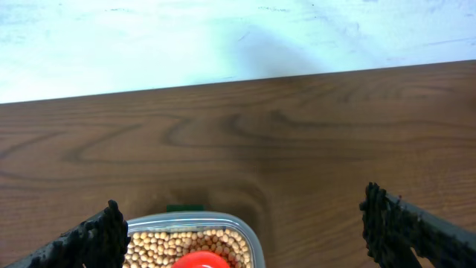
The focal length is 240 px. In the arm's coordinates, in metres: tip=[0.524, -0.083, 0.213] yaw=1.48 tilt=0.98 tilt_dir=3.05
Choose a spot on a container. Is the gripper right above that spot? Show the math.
Container: at (201, 220)
Going straight down, the gripper lands at: (233, 255)
Offset right in the image ~ -0.032 m
Offset up in the image ~ 0.029 m
Image right, in the arm's axes = (cos(yaw), sin(yaw)) = (cos(1.48), sin(1.48)) = (0.091, 0.996)
Image up, in the arm's axes = (-sin(yaw), cos(yaw)) = (-0.996, 0.091)
Move = offset right * image right + offset up * image up = -0.032 * (0.091, 0.996) + 0.029 * (-0.996, 0.091) = (-0.032, -0.029) m
Target = tip + move = (0.524, -0.083) + (-0.032, -0.029) = (0.492, -0.112) m
Length of the move = sqrt((-0.032)**2 + (-0.029)**2) = 0.043 m
Lined up (within 0.02 m)? 0.043 >= 0.02, so no
